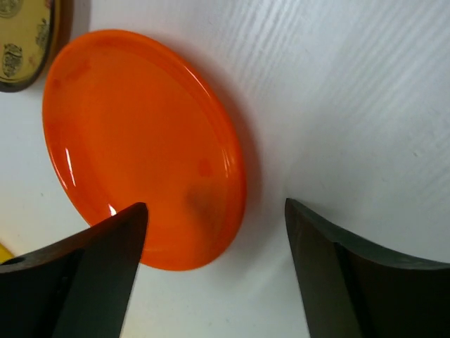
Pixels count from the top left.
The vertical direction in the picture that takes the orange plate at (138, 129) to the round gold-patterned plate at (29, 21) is up.
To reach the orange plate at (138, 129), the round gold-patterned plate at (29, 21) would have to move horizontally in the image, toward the right.
